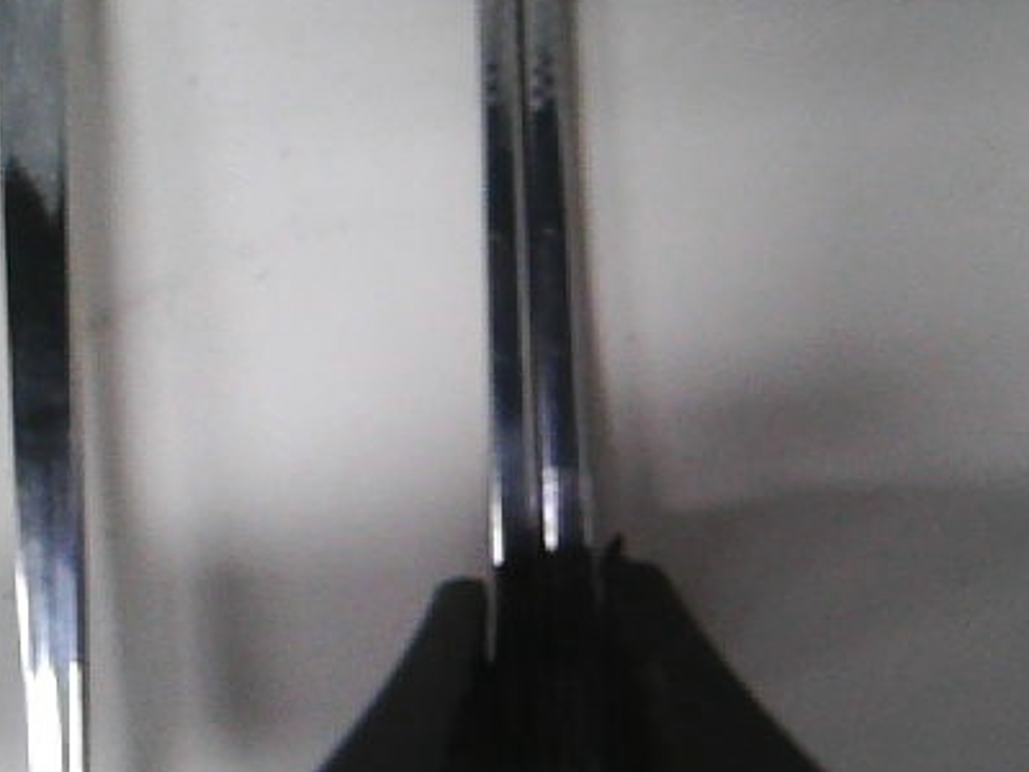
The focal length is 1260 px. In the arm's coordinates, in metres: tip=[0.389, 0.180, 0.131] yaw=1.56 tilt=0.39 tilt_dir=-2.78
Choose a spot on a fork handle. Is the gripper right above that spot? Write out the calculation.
Fork handle: at (34, 328)
Spot straight below the gripper: (574, 647)
Offset right in the image ≈ -0.055 m
Offset up in the image ≈ 0.033 m
Image right, in the arm's axes = (cos(yaw), sin(yaw)) = (cos(1.56), sin(1.56)) = (0.011, 1.000)
Image up, in the arm's axes = (-sin(yaw), cos(yaw)) = (-1.000, 0.011)
Move = offset right × image right + offset up × image up = -0.055 × (0.011, 1.000) + 0.033 × (-1.000, 0.011) = (-0.034, -0.055) m
Goal = tip + move = (0.389, 0.180) + (-0.034, -0.055) = (0.355, 0.125) m
Length of the move = √((-0.034)² + (-0.055)²) = 0.065 m
Lined up (within 0.02 m)? 0.065 ≥ 0.02, so no
